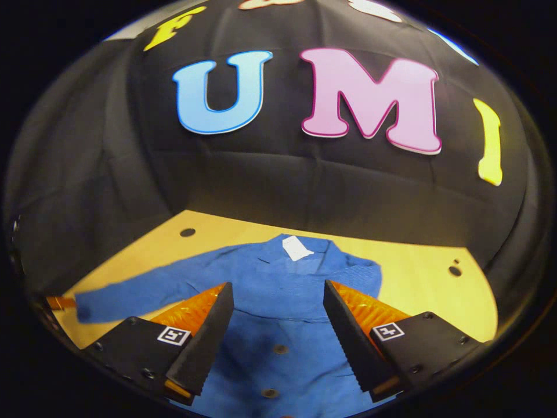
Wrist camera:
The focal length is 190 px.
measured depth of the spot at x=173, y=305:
26.9 centimeters.
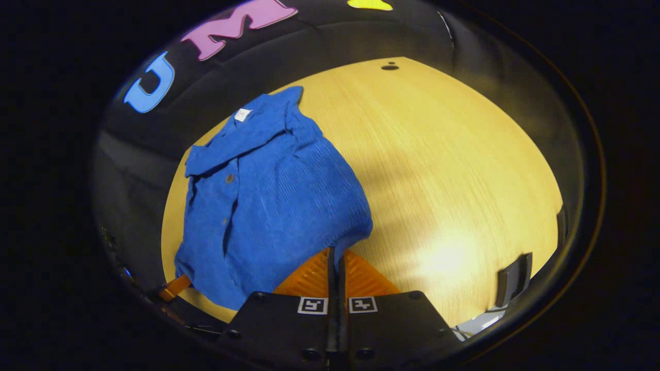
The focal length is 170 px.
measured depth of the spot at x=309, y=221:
17.9 centimeters.
